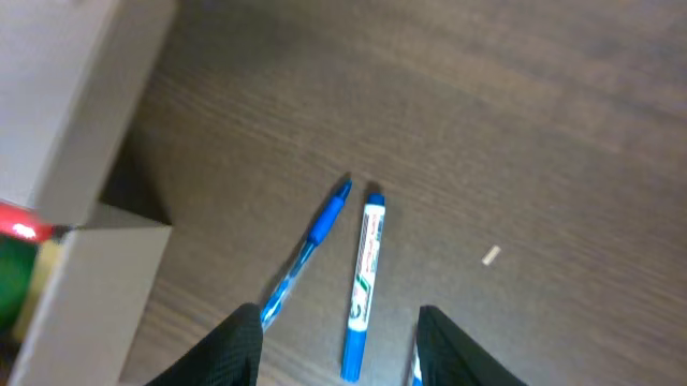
1. From the gripper's perspective, how far above or below its aim is the blue cap seen at <351, 362>? Use a full sentence.
In the eye-in-hand camera, the up/down gap between the gripper's aim and the blue cap seen at <351, 362> is 14.8 centimetres down.
2. What's the camera's distance to the blue cap seen at <351, 362>? Use a full sentence.
From the viewpoint of this photo, the blue cap seen at <351, 362> is 25.3 centimetres away.
